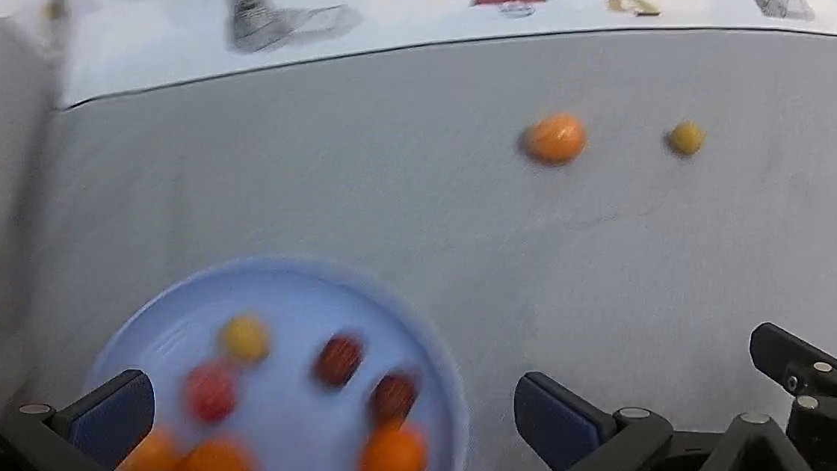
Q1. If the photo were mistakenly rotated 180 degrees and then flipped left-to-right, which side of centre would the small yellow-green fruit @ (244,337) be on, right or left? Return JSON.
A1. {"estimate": "left"}

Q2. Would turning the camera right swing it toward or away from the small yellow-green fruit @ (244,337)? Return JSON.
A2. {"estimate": "away from"}

